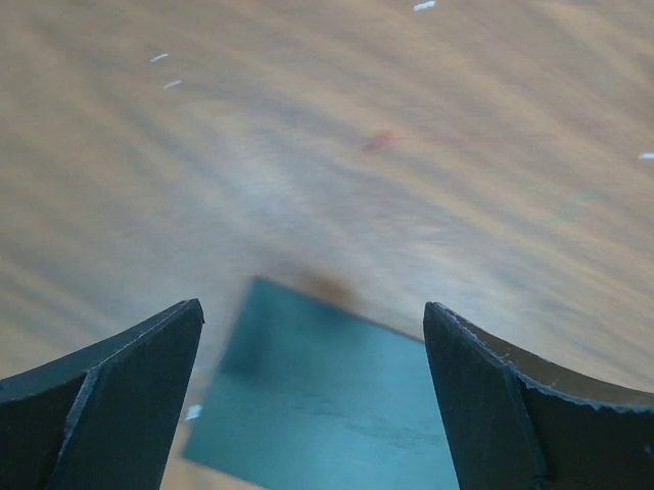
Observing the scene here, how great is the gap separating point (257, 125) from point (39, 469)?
0.651ft

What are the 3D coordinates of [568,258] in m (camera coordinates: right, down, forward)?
(0.146, 0.007, 0.245)

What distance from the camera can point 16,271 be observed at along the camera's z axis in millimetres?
219

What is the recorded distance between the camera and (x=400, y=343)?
235 millimetres

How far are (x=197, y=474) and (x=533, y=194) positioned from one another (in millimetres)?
259

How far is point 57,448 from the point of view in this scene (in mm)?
70

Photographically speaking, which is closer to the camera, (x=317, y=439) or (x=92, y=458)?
(x=92, y=458)

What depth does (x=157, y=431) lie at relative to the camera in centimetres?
11.1

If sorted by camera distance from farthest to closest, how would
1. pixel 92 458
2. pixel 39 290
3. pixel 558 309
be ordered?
pixel 558 309 → pixel 39 290 → pixel 92 458

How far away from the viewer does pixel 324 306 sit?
0.232 metres

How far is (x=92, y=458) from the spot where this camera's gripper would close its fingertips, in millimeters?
81

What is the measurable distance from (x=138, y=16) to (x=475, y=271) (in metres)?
0.248

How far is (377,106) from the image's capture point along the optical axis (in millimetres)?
238

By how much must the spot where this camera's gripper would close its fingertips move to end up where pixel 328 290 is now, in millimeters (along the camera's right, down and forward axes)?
(5, 0, 84)

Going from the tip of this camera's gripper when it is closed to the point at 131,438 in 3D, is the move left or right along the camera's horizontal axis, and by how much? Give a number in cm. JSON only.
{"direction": "left", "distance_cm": 4.1}

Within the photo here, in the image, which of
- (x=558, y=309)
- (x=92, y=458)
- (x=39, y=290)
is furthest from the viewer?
(x=558, y=309)

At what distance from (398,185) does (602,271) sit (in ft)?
0.460

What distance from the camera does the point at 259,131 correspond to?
0.232 m

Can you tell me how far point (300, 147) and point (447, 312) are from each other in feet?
0.464

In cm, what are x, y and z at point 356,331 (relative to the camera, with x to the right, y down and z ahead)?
(1.3, 4.9, 23.3)

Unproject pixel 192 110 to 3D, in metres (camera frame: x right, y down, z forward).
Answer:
(-0.082, -0.080, 0.229)

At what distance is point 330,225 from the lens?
23.4 centimetres

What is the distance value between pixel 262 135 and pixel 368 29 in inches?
3.63

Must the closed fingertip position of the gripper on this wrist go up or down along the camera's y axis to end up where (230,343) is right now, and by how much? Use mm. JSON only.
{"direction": "down", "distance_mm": 30}

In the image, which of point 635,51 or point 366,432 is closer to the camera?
point 366,432

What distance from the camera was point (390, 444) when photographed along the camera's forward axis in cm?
23.3

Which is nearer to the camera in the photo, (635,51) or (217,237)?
(217,237)
